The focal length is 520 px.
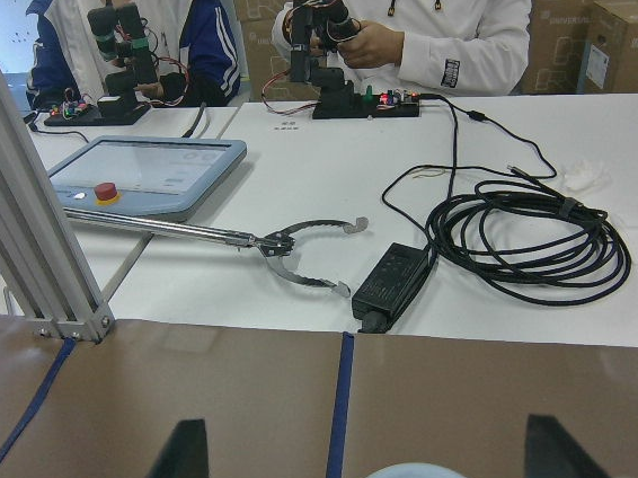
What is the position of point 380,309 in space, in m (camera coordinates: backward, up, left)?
(-0.530, -0.071, -0.062)

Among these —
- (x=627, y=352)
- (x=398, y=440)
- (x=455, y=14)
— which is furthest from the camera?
(x=455, y=14)

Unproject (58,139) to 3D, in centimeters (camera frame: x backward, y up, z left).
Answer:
(-100.6, 19.1, 49.8)

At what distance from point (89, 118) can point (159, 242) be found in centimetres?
49.0

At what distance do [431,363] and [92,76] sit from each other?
126.2cm

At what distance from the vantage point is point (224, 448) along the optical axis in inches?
14.42

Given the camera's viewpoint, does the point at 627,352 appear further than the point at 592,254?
No

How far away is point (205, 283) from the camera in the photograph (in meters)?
0.628

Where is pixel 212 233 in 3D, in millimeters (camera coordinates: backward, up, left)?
(-655, 6, 133)

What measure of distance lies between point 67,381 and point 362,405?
24.0 cm

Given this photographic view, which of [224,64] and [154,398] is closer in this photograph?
[154,398]

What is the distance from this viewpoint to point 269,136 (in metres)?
0.940

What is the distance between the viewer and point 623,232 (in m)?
0.629

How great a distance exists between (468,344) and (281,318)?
221 mm

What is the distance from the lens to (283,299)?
0.594 m

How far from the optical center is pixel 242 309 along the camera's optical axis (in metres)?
0.587

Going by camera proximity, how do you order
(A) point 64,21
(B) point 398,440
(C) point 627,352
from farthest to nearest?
(A) point 64,21 → (C) point 627,352 → (B) point 398,440

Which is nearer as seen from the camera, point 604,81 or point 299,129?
point 299,129

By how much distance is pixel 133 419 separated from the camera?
392 millimetres

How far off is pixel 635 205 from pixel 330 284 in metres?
0.413

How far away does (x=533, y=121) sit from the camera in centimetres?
89.1

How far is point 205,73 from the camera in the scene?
4.334ft

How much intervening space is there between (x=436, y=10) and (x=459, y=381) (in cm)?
100.3
